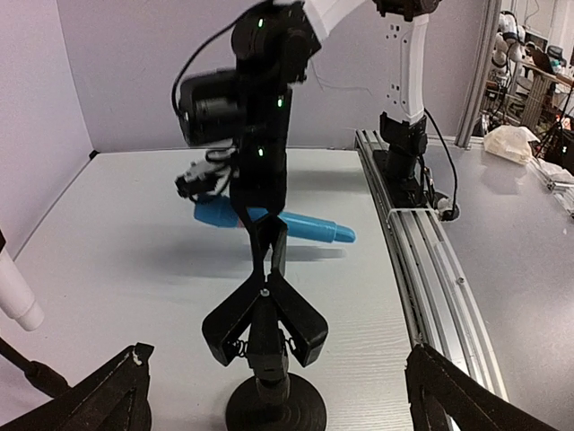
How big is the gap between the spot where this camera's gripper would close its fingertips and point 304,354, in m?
0.027

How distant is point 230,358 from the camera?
11.6 centimetres

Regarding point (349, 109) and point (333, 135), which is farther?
point (333, 135)

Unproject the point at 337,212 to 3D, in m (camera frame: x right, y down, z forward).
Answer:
(0.107, 0.004, 0.549)

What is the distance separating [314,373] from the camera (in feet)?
1.071

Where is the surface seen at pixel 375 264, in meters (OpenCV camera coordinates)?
(0.150, 0.084, 0.453)

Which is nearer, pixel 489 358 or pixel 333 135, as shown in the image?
pixel 489 358

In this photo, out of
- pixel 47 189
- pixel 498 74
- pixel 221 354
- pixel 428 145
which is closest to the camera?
pixel 221 354

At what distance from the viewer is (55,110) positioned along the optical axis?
0.591 metres

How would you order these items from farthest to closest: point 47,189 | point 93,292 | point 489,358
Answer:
point 47,189 → point 93,292 → point 489,358

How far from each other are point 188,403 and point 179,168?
50.9cm

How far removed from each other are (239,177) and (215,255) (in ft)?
0.577

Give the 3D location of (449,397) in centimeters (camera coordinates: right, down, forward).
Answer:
(4.7, 5.1, 6.4)

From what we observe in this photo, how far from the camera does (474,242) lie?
46.9 centimetres

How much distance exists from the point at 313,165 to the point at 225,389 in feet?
1.612

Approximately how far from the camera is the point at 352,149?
781mm

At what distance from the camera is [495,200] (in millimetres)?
560

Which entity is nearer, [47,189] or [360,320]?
[360,320]

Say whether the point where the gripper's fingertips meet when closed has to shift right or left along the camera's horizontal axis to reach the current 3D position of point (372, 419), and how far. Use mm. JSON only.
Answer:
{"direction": "right", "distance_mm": 105}

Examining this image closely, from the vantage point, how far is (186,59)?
2.097 feet

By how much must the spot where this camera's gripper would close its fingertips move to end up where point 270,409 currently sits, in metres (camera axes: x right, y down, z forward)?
(-0.008, 0.159, 0.186)

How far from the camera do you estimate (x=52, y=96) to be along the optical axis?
22.58 inches

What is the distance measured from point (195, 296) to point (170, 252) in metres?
0.100

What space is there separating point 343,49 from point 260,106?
44.9 centimetres

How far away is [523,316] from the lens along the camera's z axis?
13.65 inches

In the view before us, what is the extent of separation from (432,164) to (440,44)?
11.71 inches

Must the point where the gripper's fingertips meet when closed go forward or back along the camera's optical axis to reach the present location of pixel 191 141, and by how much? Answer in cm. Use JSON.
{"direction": "forward", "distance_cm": 18.4}
